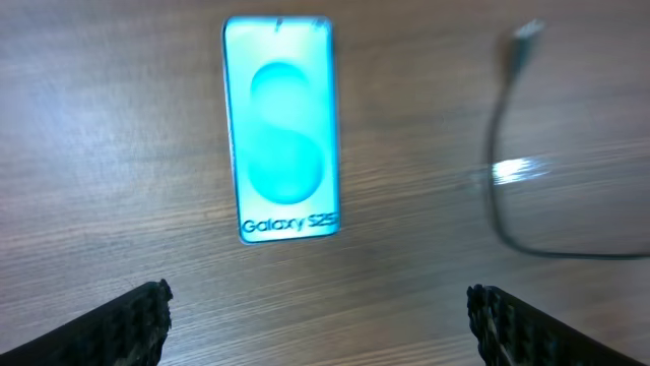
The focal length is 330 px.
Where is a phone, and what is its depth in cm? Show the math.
Pixel: (278, 50)
Endpoints: (230, 130), (336, 125)
Size in the image = √((336 - 230)² + (130 - 125)²) = 106 px
True size ≈ 7.1 cm
Distance from the camera = focal length · true size / size in the image = 330 · 7.1 / 106 = 22.1 cm
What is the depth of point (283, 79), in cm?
21.4
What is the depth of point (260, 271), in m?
0.235
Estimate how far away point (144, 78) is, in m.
0.208
